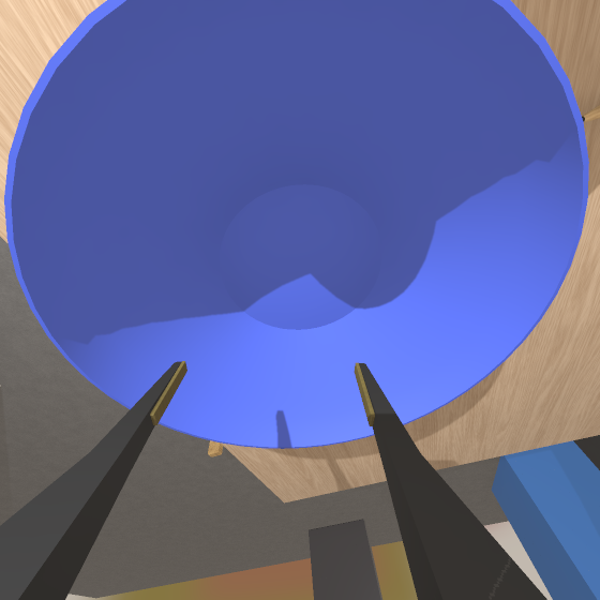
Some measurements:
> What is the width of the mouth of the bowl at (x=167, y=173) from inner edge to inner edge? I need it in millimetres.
230 mm
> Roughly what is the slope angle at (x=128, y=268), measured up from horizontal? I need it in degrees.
38°
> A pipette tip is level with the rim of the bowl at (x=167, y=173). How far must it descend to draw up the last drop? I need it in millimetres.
54 mm
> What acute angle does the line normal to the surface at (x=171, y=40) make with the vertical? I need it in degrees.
47°
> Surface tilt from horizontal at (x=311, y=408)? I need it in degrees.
42°
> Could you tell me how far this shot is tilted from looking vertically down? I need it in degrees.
36°
